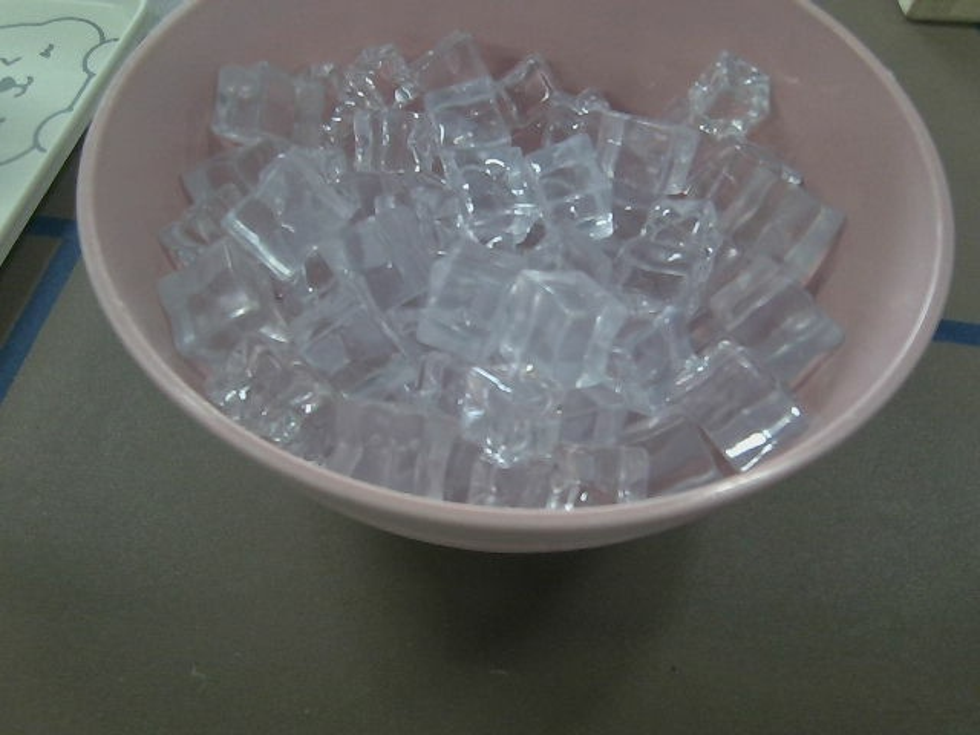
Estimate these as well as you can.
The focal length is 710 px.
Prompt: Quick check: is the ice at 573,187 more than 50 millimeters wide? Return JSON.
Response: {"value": false}

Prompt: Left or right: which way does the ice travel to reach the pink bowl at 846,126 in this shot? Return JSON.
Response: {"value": "right"}

